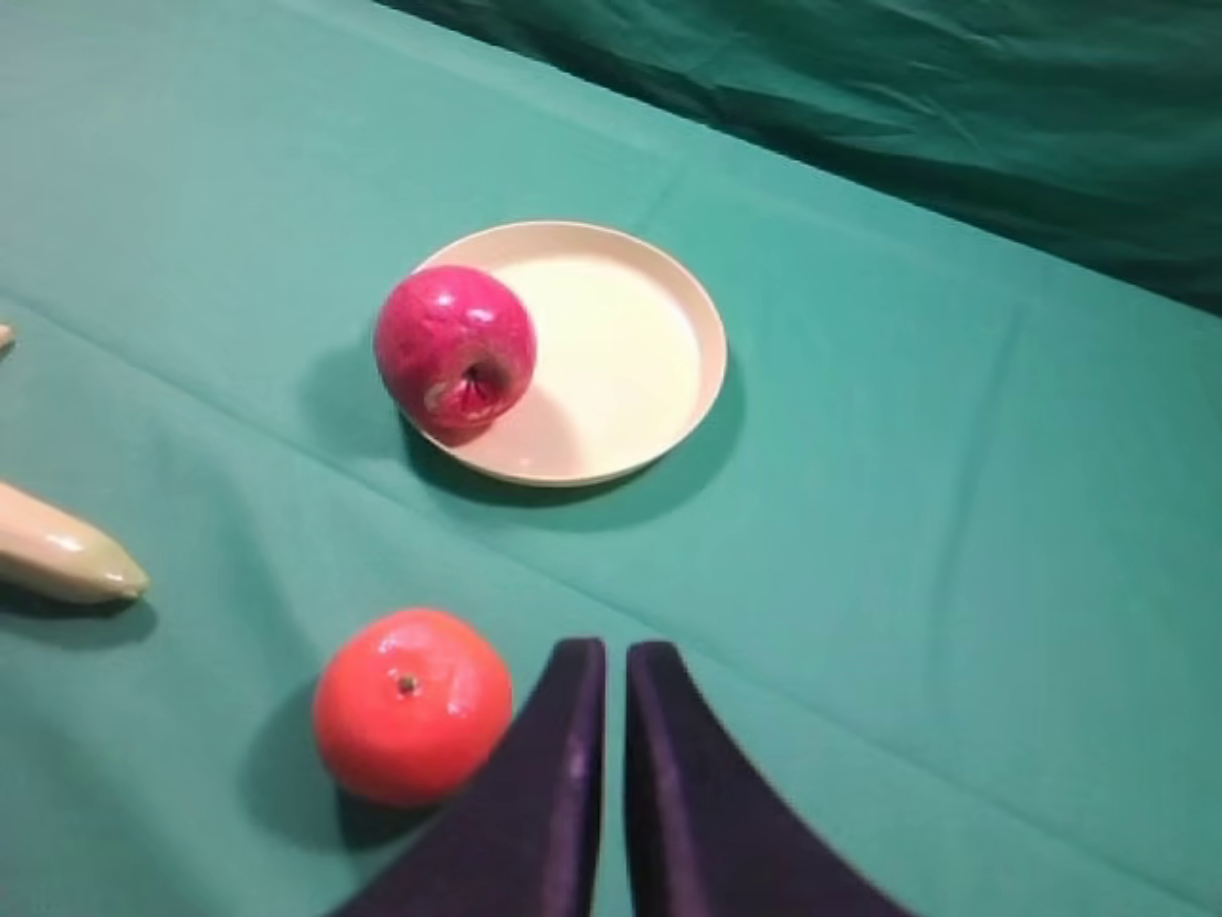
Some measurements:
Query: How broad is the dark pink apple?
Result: 7.4 centimetres.
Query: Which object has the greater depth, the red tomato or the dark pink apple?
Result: The dark pink apple.
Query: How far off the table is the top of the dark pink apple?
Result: 9.1 centimetres.
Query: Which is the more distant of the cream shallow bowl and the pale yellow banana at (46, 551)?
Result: The cream shallow bowl.
